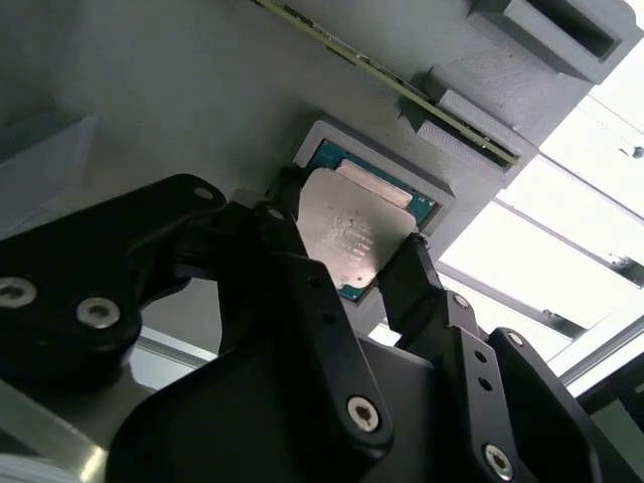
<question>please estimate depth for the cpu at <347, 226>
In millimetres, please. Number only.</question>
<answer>141</answer>
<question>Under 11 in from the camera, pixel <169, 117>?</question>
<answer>Yes.</answer>
